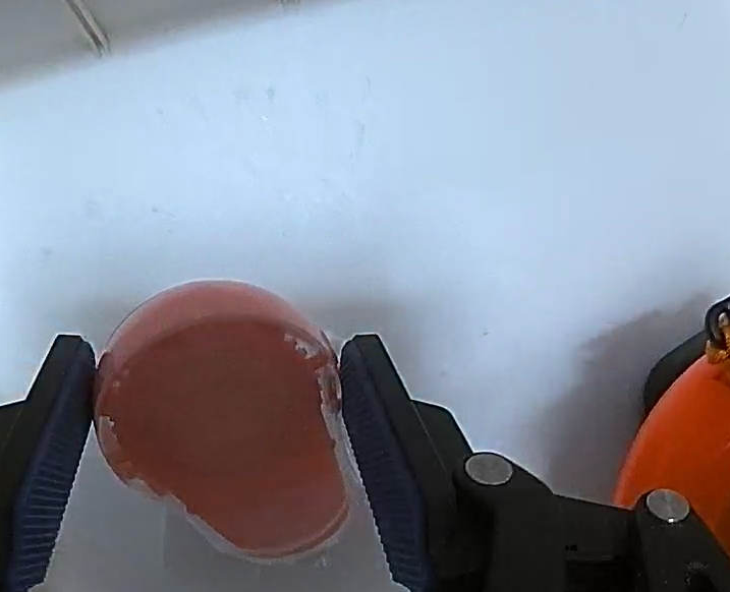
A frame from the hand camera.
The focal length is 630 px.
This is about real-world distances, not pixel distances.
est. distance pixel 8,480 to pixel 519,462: 5.8 inches
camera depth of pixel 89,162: 6.3 inches
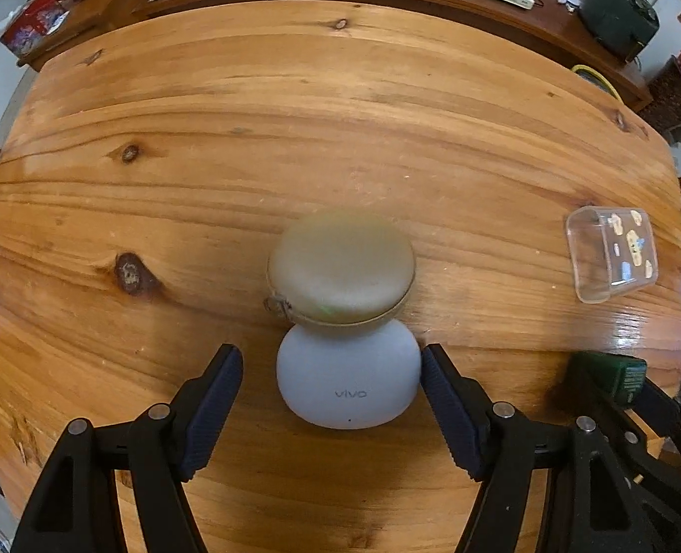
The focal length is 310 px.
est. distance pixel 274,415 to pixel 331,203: 3.7 inches
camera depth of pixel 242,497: 4.5 inches
